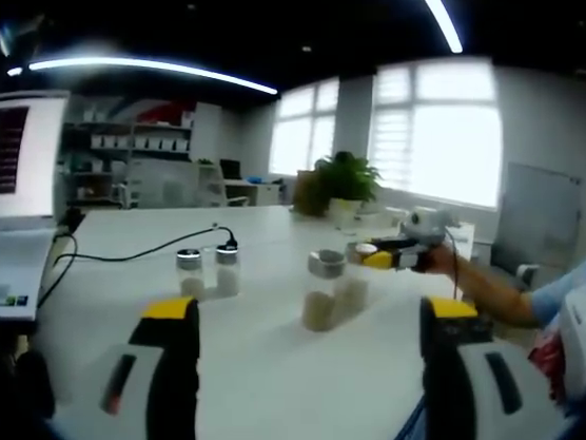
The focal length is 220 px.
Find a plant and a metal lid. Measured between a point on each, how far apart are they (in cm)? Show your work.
Plant: at (348, 177), depth ≈ 107.2 cm
Metal lid: at (324, 264), depth ≈ 29.2 cm
Difference in the image plane ≈ 27.1 cm
Depth difference = 107.2 − 29.2 = 78.0 cm
Straight-line distance = √(difference in the image plane² + depth difference²) = √(27.1² + 78.0²) = 82.6 cm
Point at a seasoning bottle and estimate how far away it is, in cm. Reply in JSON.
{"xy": [189, 259], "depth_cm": 30.8}
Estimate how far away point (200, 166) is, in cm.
195.7
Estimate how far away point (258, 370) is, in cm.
20.7
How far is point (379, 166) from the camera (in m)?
2.73
